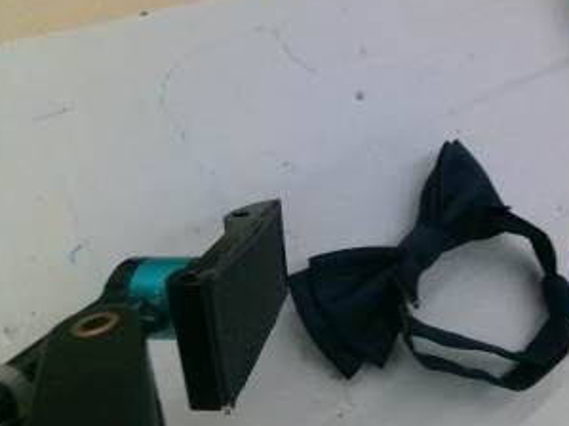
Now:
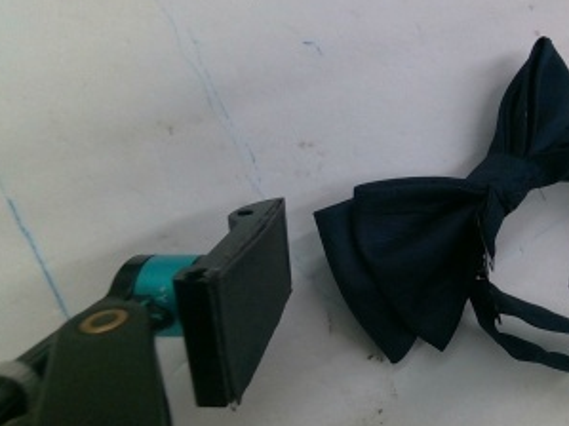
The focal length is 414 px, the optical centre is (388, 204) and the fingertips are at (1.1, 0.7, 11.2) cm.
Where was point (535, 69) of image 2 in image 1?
[440, 165]
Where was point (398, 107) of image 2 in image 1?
[350, 199]
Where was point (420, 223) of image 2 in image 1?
[358, 279]
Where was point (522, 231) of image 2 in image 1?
[449, 279]
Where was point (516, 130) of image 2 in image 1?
[429, 208]
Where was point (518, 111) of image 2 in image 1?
[431, 194]
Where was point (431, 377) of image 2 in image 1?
[379, 390]
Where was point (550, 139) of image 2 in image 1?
[457, 212]
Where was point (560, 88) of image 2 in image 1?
[464, 174]
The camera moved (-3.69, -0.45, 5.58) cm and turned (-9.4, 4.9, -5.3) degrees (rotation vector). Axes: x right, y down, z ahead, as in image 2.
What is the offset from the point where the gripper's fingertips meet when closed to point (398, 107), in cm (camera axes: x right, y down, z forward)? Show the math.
Same point in image 1: (350, 199)
Lens distortion: small
Corrected for the turn = (350, 199) rotated by (9.4, -4.9, 5.3) degrees = (317, 125)
Shift in x = 317 - 398 = -81 px
Pixels from centre = 317 - 388 = -71 px
Depth = (focal length * move right - pixels from centre * move ahead) / shift = (414 * (-3.69) - (-71) * 5.58) / (-81) = (-1527.66 - (-396.18)) / (-81) = -1131.48 / (-81) = 14.0 cm
Right of the camera = (x - centre x) * depth / focal length = (398 - 388) * 14.0 / 414 = 0.3 cm
Down from the camera = (y - centre y) * depth / focal length = (107 - 204) * 14.0 / 414 = -3.3 cm
From the fingertips = (right, down, depth) - fingertips = (0.3, -3.3, 14.0) - (1.1, 0.7, 11.2) = (-0.8, -4.0, 2.8) cm
Would the fingertips close on that exact spot? no
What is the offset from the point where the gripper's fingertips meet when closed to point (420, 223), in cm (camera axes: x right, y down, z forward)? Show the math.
Same point in image 1: (358, 279)
Lens distortion: small
Corrected for the turn = (358, 279) rotated by (9.4, -4.9, 5.3) degrees = (319, 206)
Shift in x = 319 - 420 = -101 px
Pixels from centre = 319 - 388 = -69 px
Depth = (focal length * move right - pixels from centre * move ahead) / shift = (414 * (-3.69) - (-69) * 5.58) / (-101) = (-1527.66 - (-385.02)) / (-101) = -1142.64 / (-101) = 11.3 cm
Right of the camera = (x - centre x) * depth / focal length = (420 - 388) * 11.3 / 414 = 0.9 cm
Down from the camera = (y - centre y) * depth / focal length = (223 - 204) * 11.3 / 414 = 0.5 cm
From the fingertips = (right, down, depth) - fingertips = (0.9, 0.5, 11.3) - (1.1, 0.7, 11.2) = (-0.2, -0.2, 0.1) cm
Would the fingertips close on that exact spot? yes
